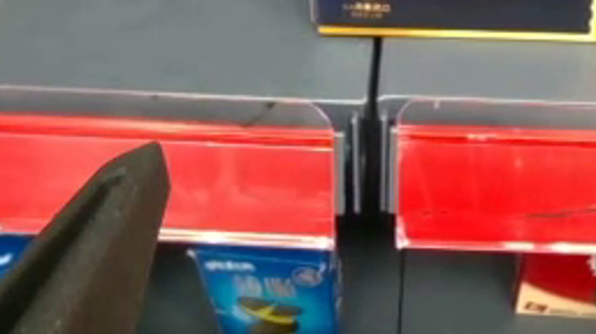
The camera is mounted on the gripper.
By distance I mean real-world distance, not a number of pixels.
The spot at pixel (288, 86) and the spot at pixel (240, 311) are 14in apart.
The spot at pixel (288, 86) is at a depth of 10in.
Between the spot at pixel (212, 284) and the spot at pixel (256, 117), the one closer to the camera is the spot at pixel (256, 117).
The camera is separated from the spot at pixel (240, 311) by 23in.
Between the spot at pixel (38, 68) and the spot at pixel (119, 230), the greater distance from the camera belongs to the spot at pixel (38, 68).
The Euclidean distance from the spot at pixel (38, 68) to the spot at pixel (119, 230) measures 7in.
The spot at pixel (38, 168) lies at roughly 10in from the camera.
